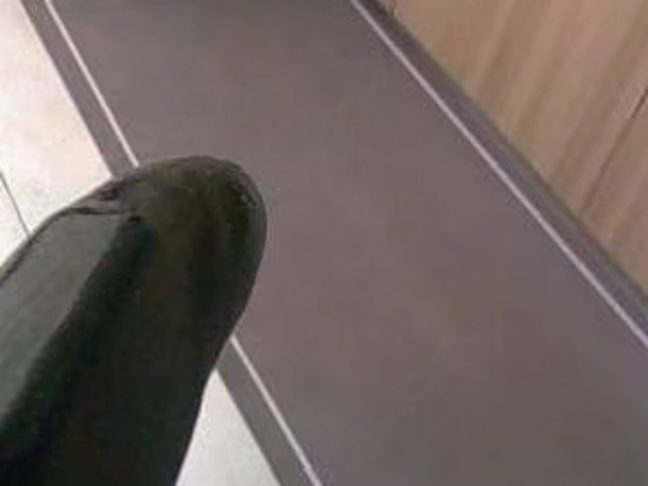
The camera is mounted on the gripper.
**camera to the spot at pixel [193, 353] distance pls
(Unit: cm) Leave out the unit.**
9.5

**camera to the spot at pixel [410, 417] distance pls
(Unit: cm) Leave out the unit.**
93.8

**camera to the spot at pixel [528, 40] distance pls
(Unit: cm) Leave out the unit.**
112.0

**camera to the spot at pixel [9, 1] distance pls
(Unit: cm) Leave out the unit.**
125.2

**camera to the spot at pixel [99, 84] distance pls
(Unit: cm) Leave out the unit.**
117.1

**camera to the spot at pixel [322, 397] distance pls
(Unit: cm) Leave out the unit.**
94.1

